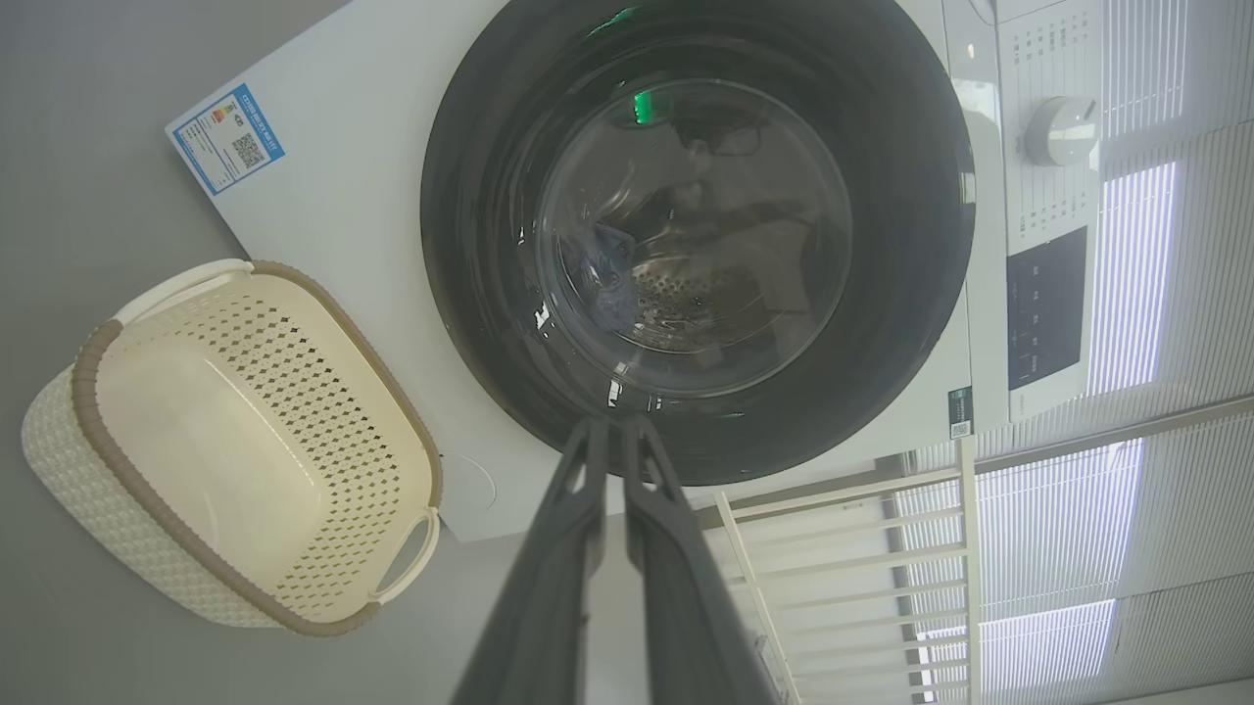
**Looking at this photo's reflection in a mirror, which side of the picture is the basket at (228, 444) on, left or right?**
right

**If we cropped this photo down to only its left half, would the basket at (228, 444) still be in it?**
yes

